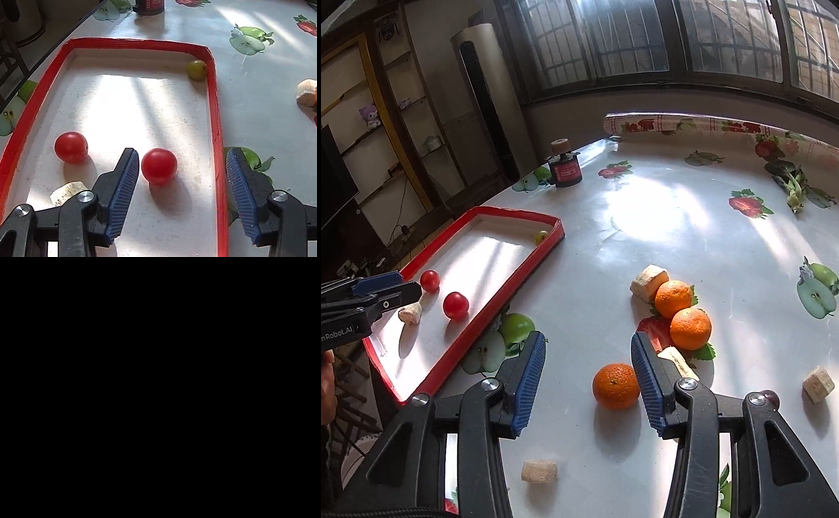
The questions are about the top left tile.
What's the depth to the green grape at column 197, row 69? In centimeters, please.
Approx. 26.8 centimeters.
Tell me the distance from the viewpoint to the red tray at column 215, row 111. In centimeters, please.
Approx. 22.8 centimeters.
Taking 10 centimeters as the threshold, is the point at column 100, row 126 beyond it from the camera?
Yes.
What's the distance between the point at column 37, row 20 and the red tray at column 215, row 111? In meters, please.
Approx. 2.041 meters.
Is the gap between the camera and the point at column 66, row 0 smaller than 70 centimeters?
No.
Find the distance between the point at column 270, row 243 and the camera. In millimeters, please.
Approx. 65 millimeters.
